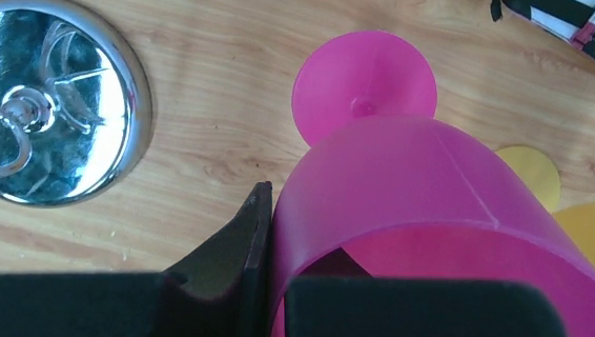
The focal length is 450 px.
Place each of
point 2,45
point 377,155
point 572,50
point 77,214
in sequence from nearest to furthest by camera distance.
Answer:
point 377,155 → point 2,45 → point 572,50 → point 77,214

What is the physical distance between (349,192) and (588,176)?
0.323 m

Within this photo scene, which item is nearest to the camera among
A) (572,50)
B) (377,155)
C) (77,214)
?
(377,155)

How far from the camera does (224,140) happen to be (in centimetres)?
32.8

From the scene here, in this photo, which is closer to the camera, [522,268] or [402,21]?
[522,268]

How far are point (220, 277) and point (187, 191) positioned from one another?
0.274 meters

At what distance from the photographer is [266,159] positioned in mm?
333

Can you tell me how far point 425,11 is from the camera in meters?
0.303

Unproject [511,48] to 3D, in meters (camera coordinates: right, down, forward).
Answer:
(0.151, -0.084, 0.312)

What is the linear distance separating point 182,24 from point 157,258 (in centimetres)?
17.8

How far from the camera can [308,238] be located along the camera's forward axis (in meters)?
0.087

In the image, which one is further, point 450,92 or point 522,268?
point 450,92

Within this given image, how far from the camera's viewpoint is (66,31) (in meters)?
0.284

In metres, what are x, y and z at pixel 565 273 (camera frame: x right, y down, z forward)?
(0.061, 0.024, 0.104)

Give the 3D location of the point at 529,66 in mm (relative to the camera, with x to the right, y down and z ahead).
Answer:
(166, -73, 316)

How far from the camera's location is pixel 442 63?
314 mm

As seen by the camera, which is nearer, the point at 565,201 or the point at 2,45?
the point at 2,45

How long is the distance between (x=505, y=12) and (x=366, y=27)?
9.7cm

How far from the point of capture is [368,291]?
0.034 m

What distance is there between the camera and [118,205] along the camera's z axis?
342mm

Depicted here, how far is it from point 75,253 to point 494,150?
328mm

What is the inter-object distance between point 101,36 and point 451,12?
236 mm

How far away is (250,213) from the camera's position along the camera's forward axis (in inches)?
4.46
